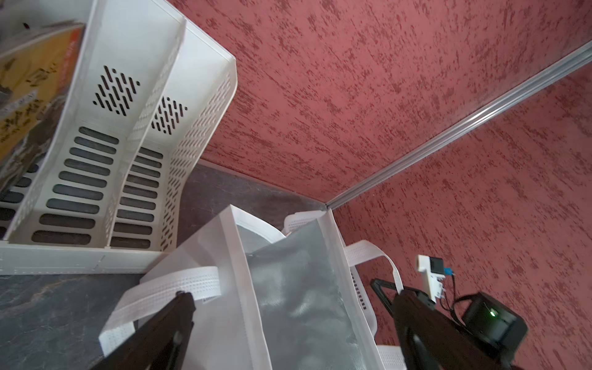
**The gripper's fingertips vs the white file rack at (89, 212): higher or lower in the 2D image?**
Lower.

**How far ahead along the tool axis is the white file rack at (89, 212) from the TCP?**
Roughly 213 millimeters.

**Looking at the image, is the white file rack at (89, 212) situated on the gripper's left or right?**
Left.

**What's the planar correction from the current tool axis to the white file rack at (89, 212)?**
324 millimeters left, then 100 millimeters down.

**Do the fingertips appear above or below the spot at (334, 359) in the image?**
Above.

